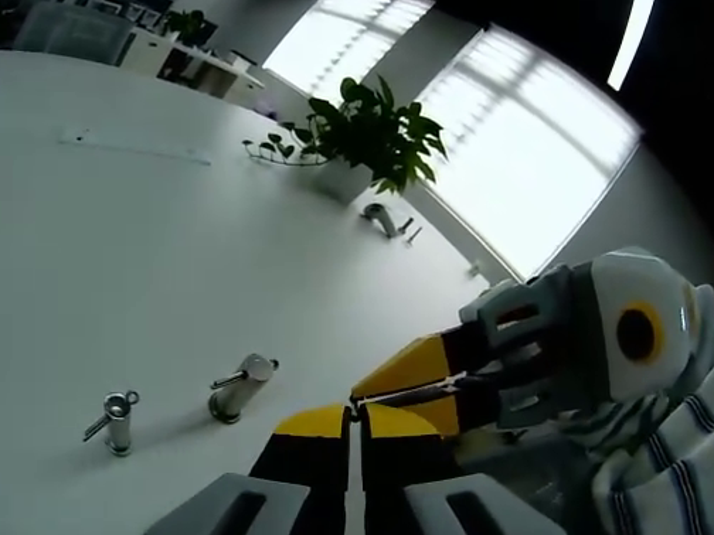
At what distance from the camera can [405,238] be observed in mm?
1035

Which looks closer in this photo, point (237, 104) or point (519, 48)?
point (519, 48)

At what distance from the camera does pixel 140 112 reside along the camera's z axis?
433 mm

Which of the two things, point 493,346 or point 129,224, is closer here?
point 493,346

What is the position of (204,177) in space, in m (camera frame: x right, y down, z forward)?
(-0.245, -0.147, 0.424)

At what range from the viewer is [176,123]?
1.651 feet

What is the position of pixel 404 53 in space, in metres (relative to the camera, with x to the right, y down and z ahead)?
(0.469, -2.079, 2.332)

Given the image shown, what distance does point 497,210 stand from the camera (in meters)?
2.151

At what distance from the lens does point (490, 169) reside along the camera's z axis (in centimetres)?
214.1

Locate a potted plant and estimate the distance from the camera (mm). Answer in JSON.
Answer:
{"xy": [366, 142], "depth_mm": 707}

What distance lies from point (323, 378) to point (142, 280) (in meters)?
0.198

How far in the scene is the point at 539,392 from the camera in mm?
122

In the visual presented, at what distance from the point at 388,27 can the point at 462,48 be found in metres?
0.918

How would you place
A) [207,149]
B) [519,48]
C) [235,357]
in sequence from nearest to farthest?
[235,357]
[207,149]
[519,48]

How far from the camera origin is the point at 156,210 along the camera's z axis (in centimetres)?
29.0

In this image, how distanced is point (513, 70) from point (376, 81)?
4.275ft

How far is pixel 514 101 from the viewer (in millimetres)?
1983

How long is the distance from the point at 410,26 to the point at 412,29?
119 mm
